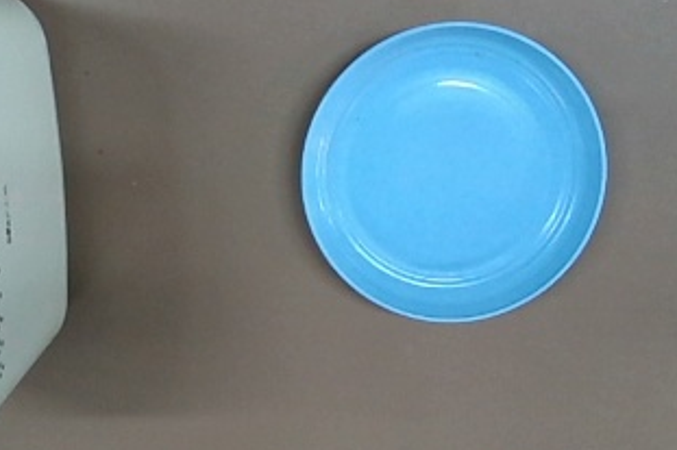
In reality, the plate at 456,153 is 19.7 centimetres wide.
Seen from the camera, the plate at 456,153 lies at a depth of 56.0 centimetres.
